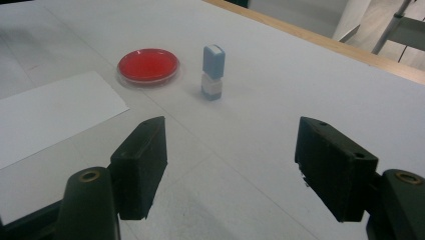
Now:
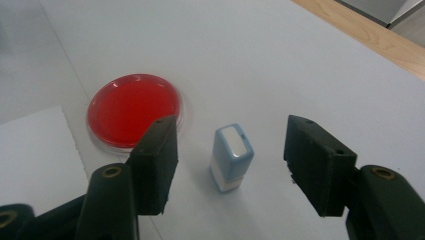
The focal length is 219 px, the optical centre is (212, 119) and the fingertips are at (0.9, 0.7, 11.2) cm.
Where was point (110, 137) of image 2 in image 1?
[136, 77]
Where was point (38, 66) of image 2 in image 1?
[74, 53]
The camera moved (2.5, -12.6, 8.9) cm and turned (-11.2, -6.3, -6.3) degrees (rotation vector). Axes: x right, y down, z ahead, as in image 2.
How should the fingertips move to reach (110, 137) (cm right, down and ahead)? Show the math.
Match in image 1: (136, 77)
Lens distortion: small
With the camera's turn undone = (136, 77) rotated by (11.2, 6.3, 6.3) degrees = (166, 25)
Shift in y = 25 - 137 = -112 px
Pixels from centre = 25 - 119 = -94 px
Depth = (focal length * move down - pixels from centre * move ahead) / shift = (219 * (-12.6) - (-94) * 8.9) / (-112) = (-2759.4 - (-836.6)) / (-112) = -1922.8 / (-112) = 17.2 cm
Right of the camera = (x - centre x) * depth / focal length = (110 - 212) * 17.2 / 219 = -8.0 cm
Down from the camera = (y - centre y) * depth / focal length = (137 - 119) * 17.2 / 219 = 1.4 cm
From the fingertips = (right, down, depth) - fingertips = (-8.0, 1.4, 17.2) - (0.9, 0.7, 11.2) = (-8.9, 0.7, 6.0) cm
If I closed now, would that point be between the fingertips? no
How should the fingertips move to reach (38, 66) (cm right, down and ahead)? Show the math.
Match in image 1: (74, 53)
Lens distortion: small
With the camera's turn undone = (74, 53) rotated by (11.2, 6.3, 6.3) degrees = (106, -6)
Shift in y = -6 - 66 = -72 px
Pixels from centre = -6 - 119 = -125 px
Depth = (focal length * move down - pixels from centre * move ahead) / shift = (219 * (-12.6) - (-125) * 8.9) / (-72) = (-2759.4 - (-1112.5)) / (-72) = -1646.9 / (-72) = 22.9 cm
Right of the camera: about -18.4 cm
Down from the camera: about -5.6 cm
From the fingertips = (right, down, depth) - fingertips = (-18.4, -5.6, 22.9) - (0.9, 0.7, 11.2) = (-19.3, -6.3, 11.7) cm
If I closed now, would that point be between the fingertips? no
